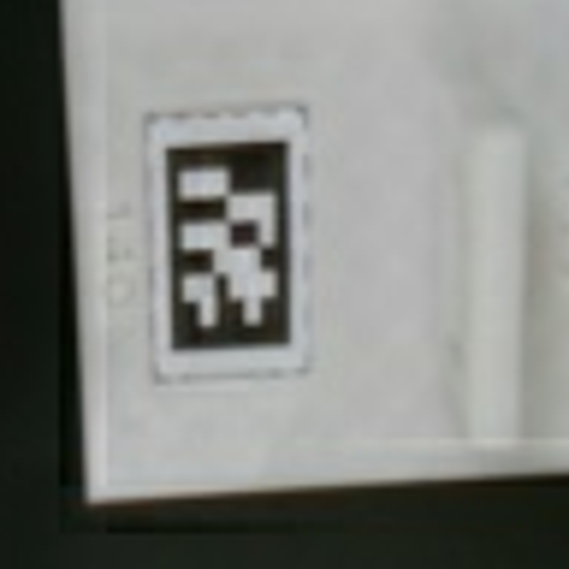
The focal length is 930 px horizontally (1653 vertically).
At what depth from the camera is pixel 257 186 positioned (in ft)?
0.491

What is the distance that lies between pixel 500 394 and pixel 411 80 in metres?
0.030

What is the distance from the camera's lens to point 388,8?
14.8cm

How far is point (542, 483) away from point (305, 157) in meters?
0.061

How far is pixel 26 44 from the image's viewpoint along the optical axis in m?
0.152

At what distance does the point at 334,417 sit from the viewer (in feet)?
0.518

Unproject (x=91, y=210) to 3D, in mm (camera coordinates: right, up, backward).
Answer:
(-31, 7, -147)

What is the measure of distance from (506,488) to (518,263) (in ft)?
0.152

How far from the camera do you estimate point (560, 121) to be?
0.506 ft

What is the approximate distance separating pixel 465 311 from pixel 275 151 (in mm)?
32

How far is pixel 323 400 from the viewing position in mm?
157

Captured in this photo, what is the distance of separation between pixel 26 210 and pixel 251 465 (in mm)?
46

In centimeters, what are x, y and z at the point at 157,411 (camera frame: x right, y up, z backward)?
(-2.1, -1.2, -15.4)

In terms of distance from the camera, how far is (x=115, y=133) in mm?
145

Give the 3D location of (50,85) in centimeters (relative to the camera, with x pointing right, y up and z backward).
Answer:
(-3.9, 1.9, -15.4)

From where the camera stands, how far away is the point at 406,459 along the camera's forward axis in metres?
0.161

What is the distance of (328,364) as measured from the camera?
0.513 feet

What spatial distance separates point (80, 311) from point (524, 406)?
74mm
